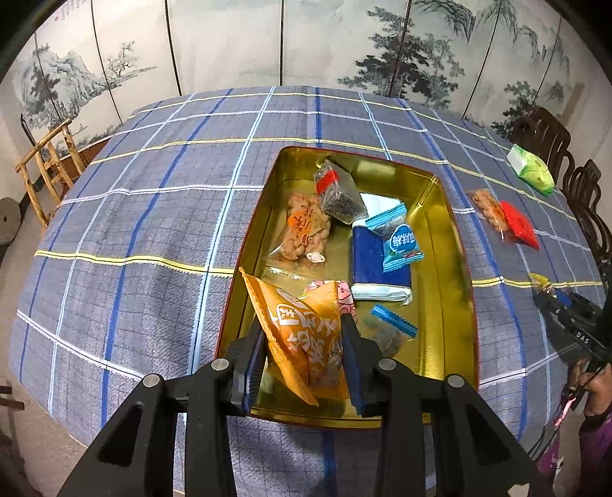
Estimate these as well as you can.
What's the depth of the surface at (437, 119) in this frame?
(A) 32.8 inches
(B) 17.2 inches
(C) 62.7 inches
(B)
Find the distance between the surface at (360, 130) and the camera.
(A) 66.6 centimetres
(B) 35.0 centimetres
(B)
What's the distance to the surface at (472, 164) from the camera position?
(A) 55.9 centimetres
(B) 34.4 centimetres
(B)
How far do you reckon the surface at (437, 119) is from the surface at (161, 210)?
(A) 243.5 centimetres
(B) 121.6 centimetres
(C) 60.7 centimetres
(C)
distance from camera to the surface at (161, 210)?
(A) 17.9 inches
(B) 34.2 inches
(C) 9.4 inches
(C)
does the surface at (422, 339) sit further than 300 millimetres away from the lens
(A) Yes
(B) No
(B)
